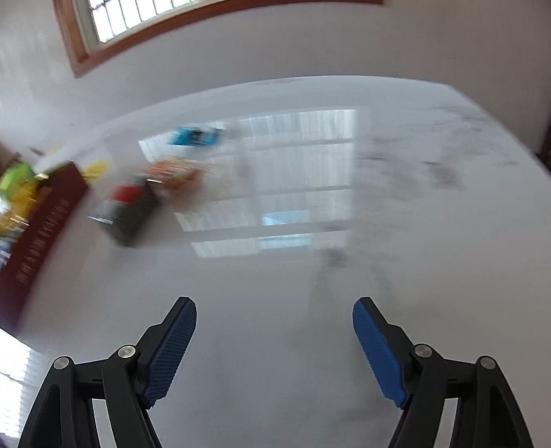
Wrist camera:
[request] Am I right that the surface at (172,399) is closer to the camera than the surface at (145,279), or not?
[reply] Yes
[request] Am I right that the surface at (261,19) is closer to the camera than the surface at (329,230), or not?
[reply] No
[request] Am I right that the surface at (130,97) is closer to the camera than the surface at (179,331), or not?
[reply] No
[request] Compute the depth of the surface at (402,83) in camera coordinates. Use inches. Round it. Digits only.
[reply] 16
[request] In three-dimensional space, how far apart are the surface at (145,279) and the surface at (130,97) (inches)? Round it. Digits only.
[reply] 49
